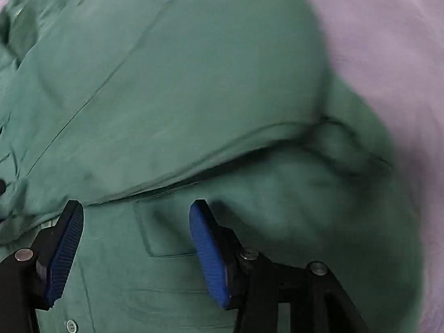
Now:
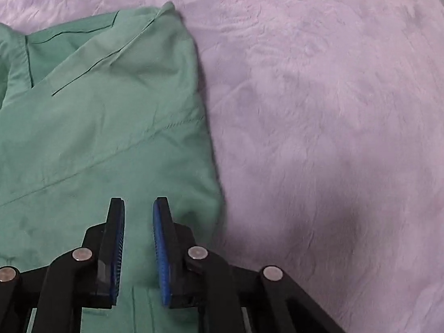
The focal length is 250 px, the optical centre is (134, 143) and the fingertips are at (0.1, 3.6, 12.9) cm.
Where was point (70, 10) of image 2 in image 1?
out of view
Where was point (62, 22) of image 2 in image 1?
out of view
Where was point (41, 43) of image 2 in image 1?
out of view
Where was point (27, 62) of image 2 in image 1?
out of view
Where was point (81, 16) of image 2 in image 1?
out of view
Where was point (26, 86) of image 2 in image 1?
[58, 13]
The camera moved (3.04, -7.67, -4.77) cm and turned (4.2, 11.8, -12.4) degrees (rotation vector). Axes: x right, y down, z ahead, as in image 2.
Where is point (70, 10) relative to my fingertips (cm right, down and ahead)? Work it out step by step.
Same point in image 1: out of view, so can't triangulate
Depth ≈ 26.0 cm
Right of the camera ≈ -7.6 cm
Down from the camera ≈ -15.9 cm
From the fingertips = (right, down, depth) - fingertips = (-7.6, -15.9, 26.0) - (0.1, 3.6, 12.9) = (-7.7, -19.5, 13.1) cm
Between the fingers? no
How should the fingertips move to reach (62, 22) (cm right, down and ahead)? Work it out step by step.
Same point in image 1: out of view, so can't triangulate
Depth ≈ 26.1 cm
Right of the camera ≈ -8.5 cm
Down from the camera ≈ -14.3 cm
From the fingertips = (right, down, depth) - fingertips = (-8.5, -14.3, 26.1) - (0.1, 3.6, 12.9) = (-8.6, -17.9, 13.2) cm
Between the fingers? no
